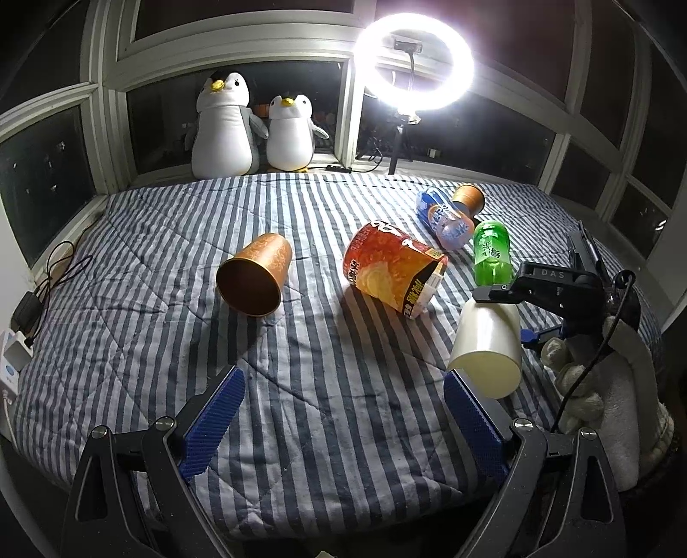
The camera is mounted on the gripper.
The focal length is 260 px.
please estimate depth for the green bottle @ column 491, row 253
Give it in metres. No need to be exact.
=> About 0.33 m
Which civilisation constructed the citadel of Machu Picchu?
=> The Inca civilisation constructed Machu Picchu.
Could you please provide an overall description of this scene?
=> The photograph shows a surface covered with striped fabric, on which cups, bottles and a brightly printed instant-noodle tub are lying or standing. Two plush penguins and a bright lamp are positioned by the windows at the back. Dark gripper jaws with blue pads extend into the foreground, and a gloved hand appears at the right with another device.
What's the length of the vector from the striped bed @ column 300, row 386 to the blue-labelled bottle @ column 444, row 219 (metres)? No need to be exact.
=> About 0.33 m
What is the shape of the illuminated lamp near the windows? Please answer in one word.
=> Ring
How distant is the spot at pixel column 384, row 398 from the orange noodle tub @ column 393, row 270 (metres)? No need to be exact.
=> About 0.12 m
